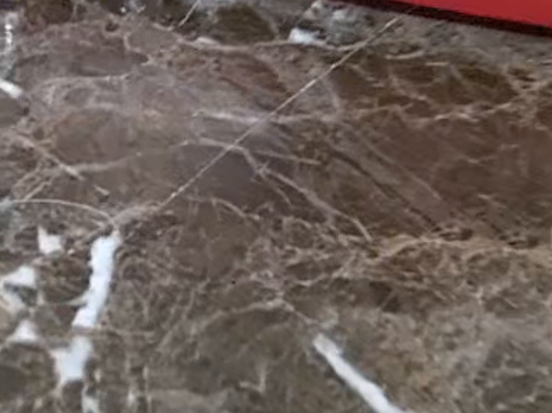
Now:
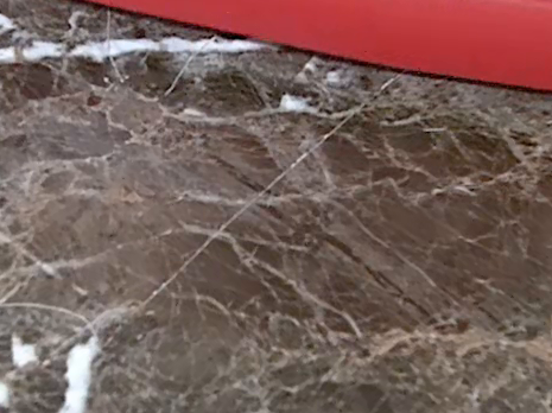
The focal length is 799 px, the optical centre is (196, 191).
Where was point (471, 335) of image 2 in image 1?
[475, 242]
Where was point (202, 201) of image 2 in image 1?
[216, 117]
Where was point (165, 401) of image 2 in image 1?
[184, 289]
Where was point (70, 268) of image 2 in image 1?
[92, 171]
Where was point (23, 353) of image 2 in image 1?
[48, 242]
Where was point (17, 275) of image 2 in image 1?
[41, 175]
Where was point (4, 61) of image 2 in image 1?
out of view
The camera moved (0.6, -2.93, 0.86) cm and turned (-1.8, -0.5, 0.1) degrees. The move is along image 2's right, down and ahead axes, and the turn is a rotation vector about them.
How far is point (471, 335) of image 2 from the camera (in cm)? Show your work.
Match in image 1: (475, 242)
Lens distortion: small, but non-square pixels can throw off triangulation
Estimated depth ~ 21.1 cm
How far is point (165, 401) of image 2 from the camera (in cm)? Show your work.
Match in image 1: (184, 289)
Lens distortion: small, but non-square pixels can throw off triangulation
Estimated depth ~ 18.4 cm
